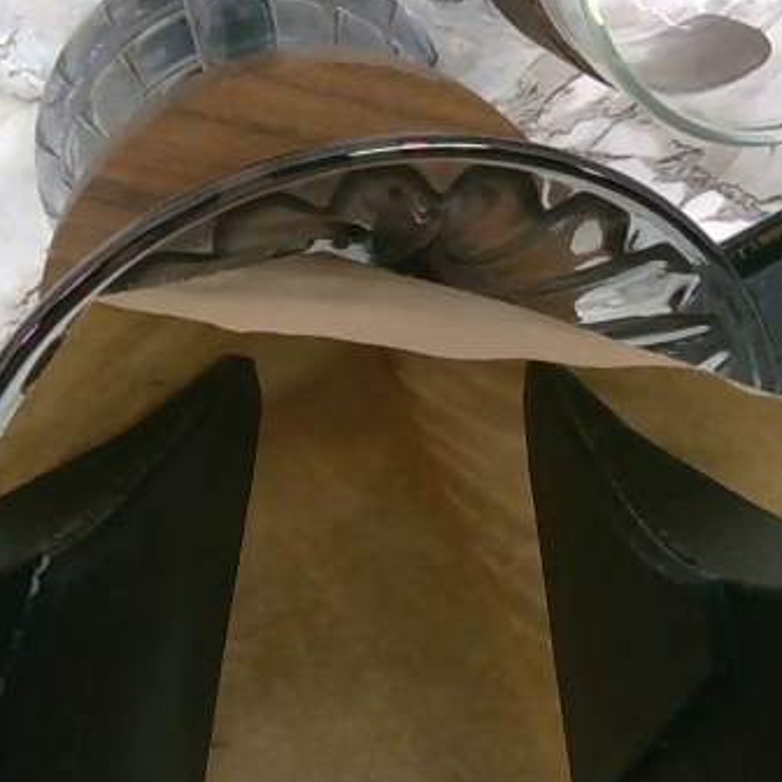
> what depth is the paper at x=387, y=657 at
Maybe 0.151 m.
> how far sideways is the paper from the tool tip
It's 0.001 m to the left.
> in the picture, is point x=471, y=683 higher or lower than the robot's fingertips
Point x=471, y=683 is lower in the picture.
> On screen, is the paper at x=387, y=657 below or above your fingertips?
The paper at x=387, y=657 appears below the fingertips in the picture.
